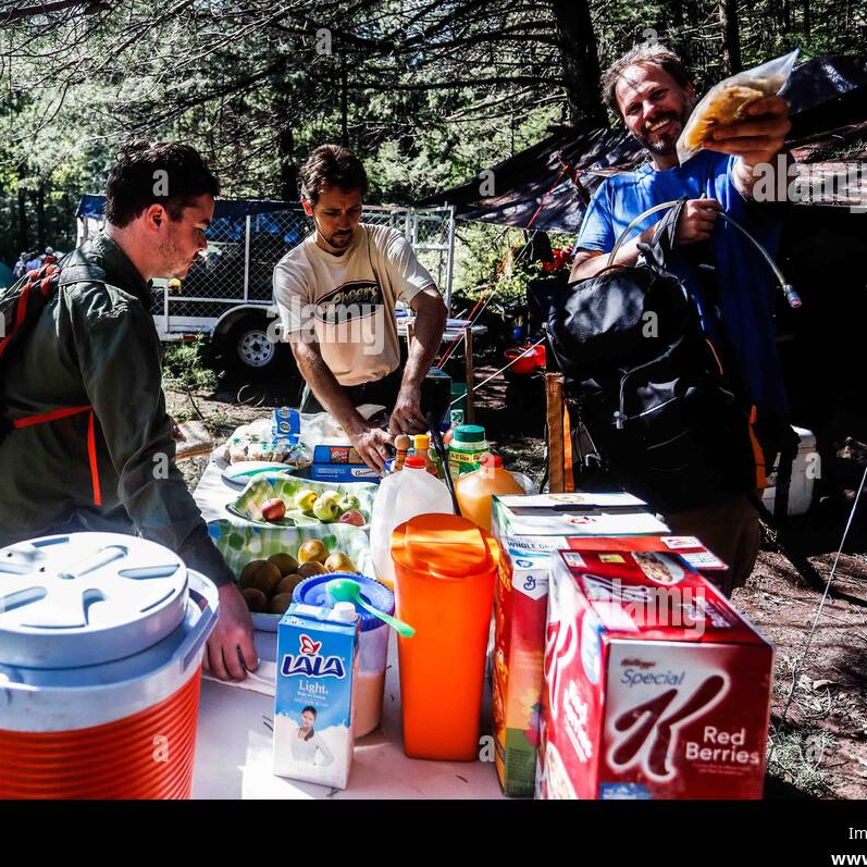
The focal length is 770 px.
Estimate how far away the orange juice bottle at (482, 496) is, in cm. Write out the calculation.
Edge pixels: (502, 458), (458, 510)
True size ≈ 15.4 cm
Apparent size = sqrt((502 - 458)^2 + (510 - 458)^2) = 68 px
Distance from the camera = focal length * true size / apparent size = 770 * 15.4 / 68 = 174.4 cm
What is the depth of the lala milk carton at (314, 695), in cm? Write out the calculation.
Edge pixels: (319, 607), (312, 785)
True size ≈ 27.8 cm
Apparent size = sqrt((319 - 312)^2 + (785 - 607)^2) = 178 px
Distance from the camera = focal length * true size / apparent size = 770 * 27.8 / 178 = 120.3 cm
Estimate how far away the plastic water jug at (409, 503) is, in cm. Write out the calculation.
Edge pixels: (445, 484), (372, 569)
True size ≈ 24.6 cm
Apparent size = sqrt((445 - 372)^2 + (569 - 484)^2) = 112 px
Distance from the camera = focal length * true size / apparent size = 770 * 24.6 / 112 = 169.1 cm
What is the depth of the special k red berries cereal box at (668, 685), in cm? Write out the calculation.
Edge pixels: (654, 538), (654, 799)
True size ≈ 30.5 cm
Apparent size = 799 - 538 = 261 px
Distance from the camera = focal length * true size / apparent size = 770 * 30.5 / 261 = 90.0 cm
